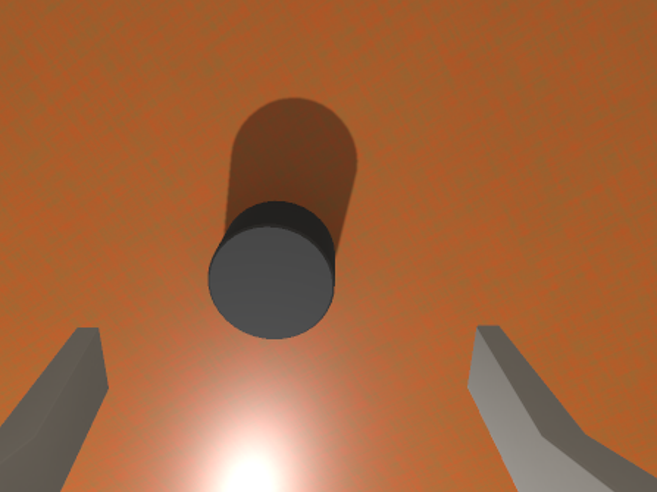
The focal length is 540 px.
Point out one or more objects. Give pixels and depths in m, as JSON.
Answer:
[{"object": "cylinder", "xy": [274, 270], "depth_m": 0.150}]

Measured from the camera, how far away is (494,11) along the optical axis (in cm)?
14.5

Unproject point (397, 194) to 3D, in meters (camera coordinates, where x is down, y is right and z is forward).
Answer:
(-0.016, 0.021, 0.165)

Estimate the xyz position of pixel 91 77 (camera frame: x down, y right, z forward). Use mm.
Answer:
(-50, -70, 152)

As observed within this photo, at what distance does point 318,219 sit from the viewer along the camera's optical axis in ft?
0.542

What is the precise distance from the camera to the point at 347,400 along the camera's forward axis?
0.193 meters

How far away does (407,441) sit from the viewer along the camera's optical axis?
7.85 inches

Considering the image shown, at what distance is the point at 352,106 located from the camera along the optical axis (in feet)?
0.508

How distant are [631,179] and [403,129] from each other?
0.220 ft

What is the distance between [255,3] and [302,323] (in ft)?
0.298

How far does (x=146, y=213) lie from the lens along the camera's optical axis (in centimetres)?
16.8

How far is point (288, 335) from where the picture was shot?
158 mm

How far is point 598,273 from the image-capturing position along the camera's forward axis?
174 mm
